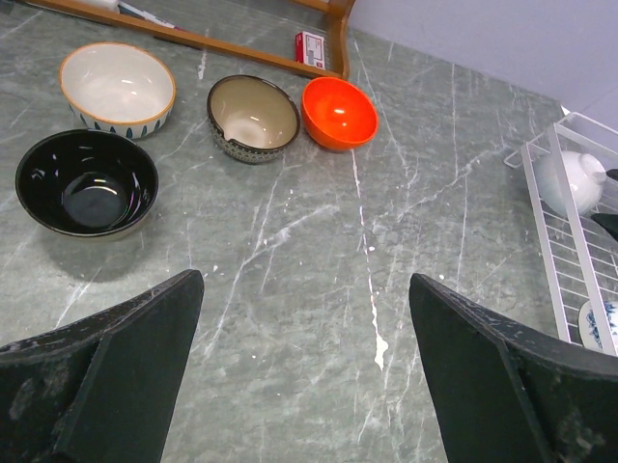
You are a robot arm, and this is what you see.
Prompt: What side-to-side motion aligns the claw with the tan bowl located at (253, 118)?
Response: Roughly 76 mm to the left for the tan bowl located at (253, 118).

Prompt: Sideways move to line up with the cream-white bowl located at (117, 85), please.
Response: My estimate is 226 mm to the left.

Prompt: In this wrist-cam shot, is the orange-red bowl located at (339, 112) on the left or the right side of the fingers?
Response: The answer is right.

Prompt: Compute the distance along the gripper's forward axis from the finger tips to the black bowl located at (87, 182).
Response: Looks like 196 mm.

Prompt: Before grasping the black bowl located at (87, 182), should you move the gripper right? Yes or no?
Response: no

Prompt: From the camera, how far is the tan bowl located at (253, 118)?
Response: That's 488 mm.

